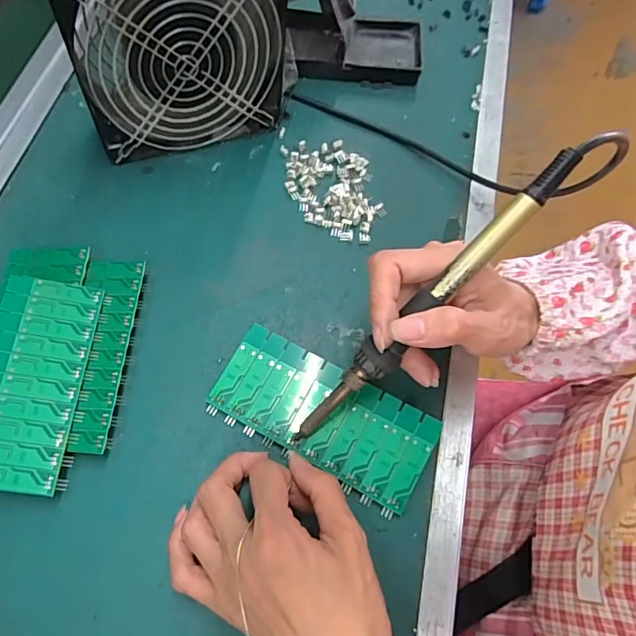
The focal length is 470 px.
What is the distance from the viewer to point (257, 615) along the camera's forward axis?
21.0 cm

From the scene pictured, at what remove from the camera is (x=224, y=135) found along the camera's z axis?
401 mm

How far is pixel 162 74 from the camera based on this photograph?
333 mm

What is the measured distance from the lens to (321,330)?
1.109ft

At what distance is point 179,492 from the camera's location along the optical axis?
0.896ft

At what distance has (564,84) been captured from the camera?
69.05 inches

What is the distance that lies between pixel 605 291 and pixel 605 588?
17.0cm

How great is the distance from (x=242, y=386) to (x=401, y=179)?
8.84 inches

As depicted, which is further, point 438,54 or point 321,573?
point 438,54

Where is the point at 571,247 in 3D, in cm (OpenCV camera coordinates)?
(17.8, -4.8, 37.6)

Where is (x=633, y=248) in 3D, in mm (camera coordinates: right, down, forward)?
(193, -41, 333)

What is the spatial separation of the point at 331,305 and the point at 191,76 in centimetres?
19.3

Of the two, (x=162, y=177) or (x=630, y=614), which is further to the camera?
(x=162, y=177)

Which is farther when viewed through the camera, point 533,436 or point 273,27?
point 533,436

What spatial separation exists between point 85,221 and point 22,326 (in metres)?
0.11

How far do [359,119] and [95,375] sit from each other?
1.021 ft

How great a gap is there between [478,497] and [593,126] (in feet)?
5.35

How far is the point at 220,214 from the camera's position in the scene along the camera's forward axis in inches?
14.64

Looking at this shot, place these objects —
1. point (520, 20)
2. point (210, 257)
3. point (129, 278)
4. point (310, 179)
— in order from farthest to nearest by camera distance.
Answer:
point (520, 20) > point (310, 179) > point (210, 257) > point (129, 278)

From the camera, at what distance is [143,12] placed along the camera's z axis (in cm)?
29.6

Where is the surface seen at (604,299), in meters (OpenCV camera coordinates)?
(0.169, -0.008, 0.316)

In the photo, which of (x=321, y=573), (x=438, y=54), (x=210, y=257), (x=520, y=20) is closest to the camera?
(x=321, y=573)

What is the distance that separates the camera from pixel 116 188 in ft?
1.22
